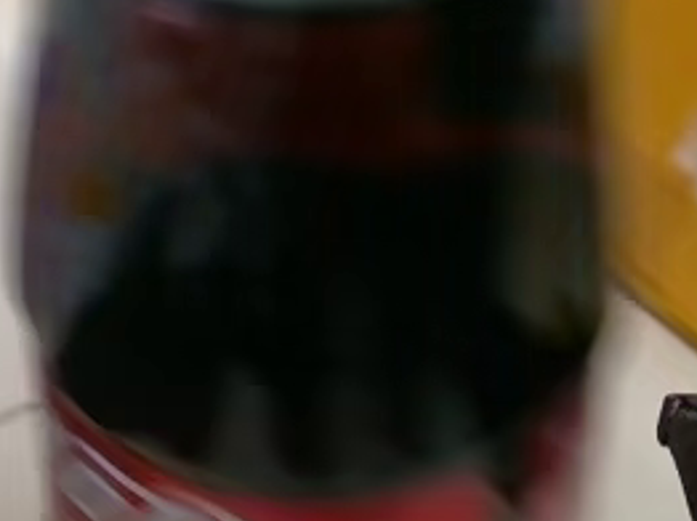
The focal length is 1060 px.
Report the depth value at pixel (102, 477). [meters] Roughly 0.089 m.
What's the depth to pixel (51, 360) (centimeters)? Depth: 9.0 cm.
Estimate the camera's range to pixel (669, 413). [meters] Estimated at 0.108 m.
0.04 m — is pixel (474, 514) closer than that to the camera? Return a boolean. false
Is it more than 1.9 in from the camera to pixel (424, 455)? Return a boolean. true
